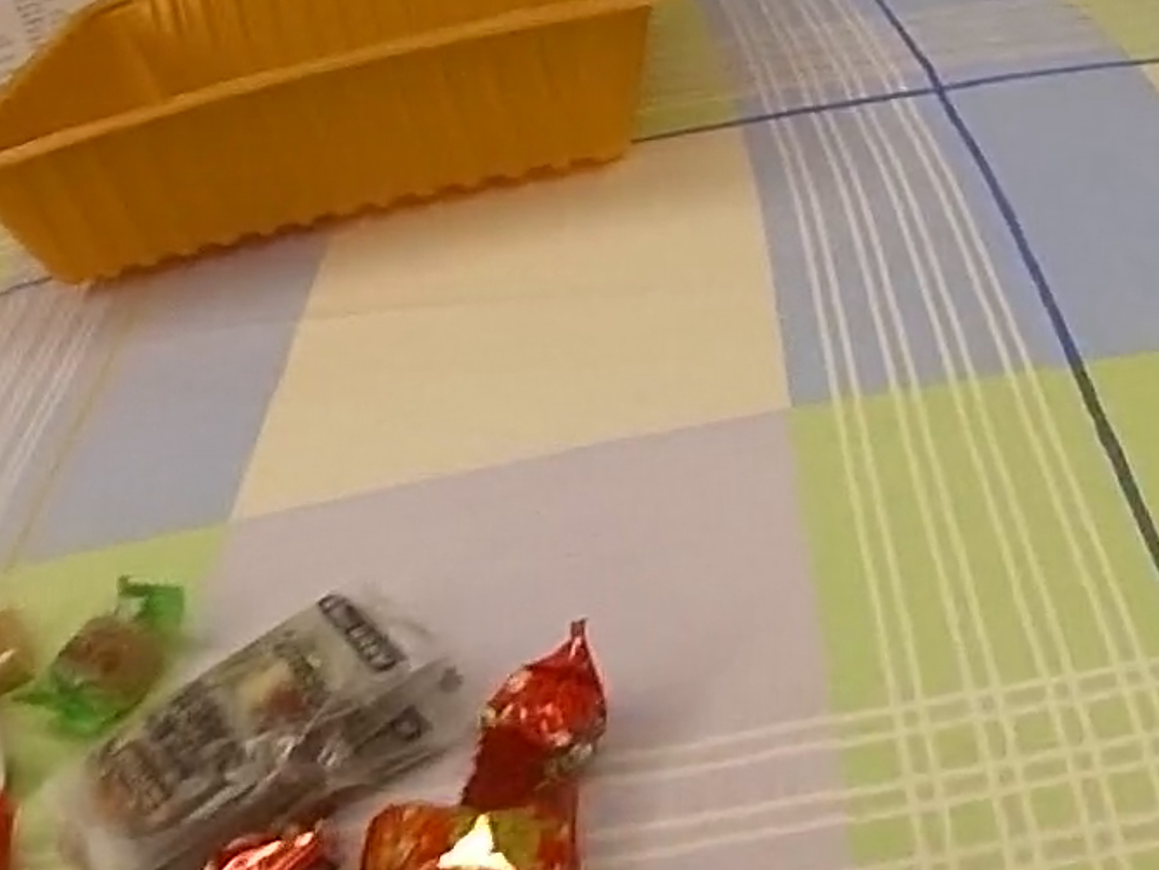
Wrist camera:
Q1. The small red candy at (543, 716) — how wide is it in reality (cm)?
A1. 2.2 centimeters

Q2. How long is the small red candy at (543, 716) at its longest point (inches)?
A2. 1.3 inches

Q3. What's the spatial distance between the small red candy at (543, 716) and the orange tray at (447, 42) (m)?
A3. 0.230 meters

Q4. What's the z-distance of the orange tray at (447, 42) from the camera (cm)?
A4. 35.4 centimeters

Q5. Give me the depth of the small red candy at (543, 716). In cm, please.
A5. 23.5 centimeters

